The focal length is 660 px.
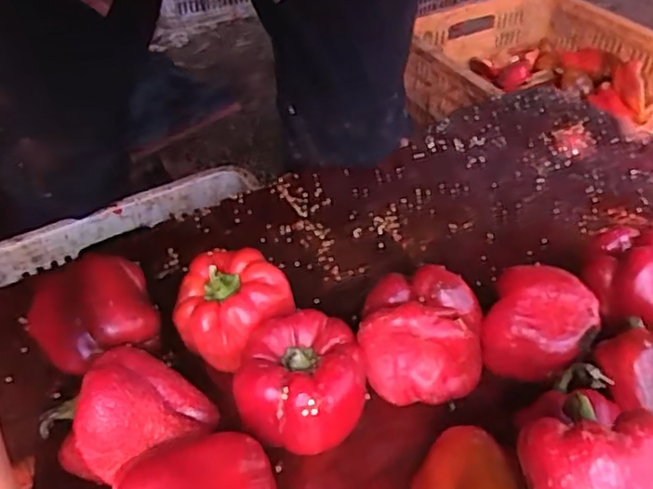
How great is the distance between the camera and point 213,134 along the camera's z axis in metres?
1.405

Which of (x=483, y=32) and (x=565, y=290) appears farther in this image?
(x=483, y=32)

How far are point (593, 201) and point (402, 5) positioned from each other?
0.266 meters

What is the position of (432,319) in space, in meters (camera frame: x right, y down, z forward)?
(0.069, 0.049, 0.430)

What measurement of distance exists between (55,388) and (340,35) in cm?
39.4

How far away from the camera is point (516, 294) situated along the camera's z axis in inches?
17.76

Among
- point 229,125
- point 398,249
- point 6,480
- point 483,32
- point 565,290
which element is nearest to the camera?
point 6,480

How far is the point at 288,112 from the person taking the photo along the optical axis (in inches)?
27.37

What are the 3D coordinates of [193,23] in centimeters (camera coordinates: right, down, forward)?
(-36.1, -60.2, 179.2)

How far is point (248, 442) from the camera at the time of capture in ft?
1.266

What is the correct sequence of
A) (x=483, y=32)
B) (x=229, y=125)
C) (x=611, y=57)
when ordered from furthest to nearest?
(x=229, y=125)
(x=483, y=32)
(x=611, y=57)

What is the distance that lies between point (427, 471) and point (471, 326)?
10.5 cm

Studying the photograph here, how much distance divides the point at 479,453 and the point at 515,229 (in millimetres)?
301

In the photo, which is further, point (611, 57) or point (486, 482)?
point (611, 57)

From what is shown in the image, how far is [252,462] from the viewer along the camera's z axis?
0.375m

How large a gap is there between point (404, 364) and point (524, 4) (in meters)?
1.004

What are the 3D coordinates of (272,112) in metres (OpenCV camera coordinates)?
(-0.127, -0.306, 1.530)

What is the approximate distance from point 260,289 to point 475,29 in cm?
92.0

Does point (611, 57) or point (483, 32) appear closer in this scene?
point (611, 57)

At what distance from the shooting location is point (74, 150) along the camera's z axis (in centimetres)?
66.9

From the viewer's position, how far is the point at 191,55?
1.709 meters

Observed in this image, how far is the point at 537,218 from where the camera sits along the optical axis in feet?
2.071

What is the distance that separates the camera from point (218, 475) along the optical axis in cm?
36.3
